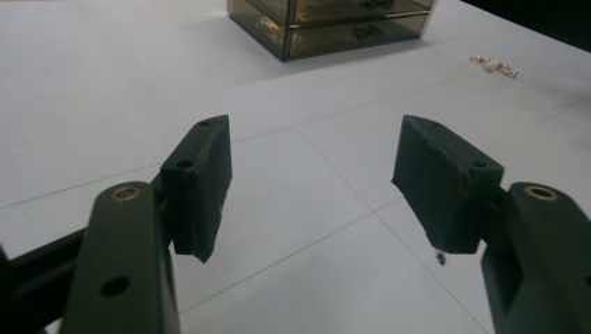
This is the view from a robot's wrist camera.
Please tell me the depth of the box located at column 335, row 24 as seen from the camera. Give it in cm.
The camera is 31.3 centimetres from the box located at column 335, row 24.
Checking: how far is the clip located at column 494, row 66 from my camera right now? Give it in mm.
Maybe 374 millimetres.
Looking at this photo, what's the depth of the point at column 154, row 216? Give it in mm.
I'd estimate 66 millimetres.
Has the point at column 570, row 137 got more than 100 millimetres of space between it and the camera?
yes
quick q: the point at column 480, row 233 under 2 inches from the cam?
no
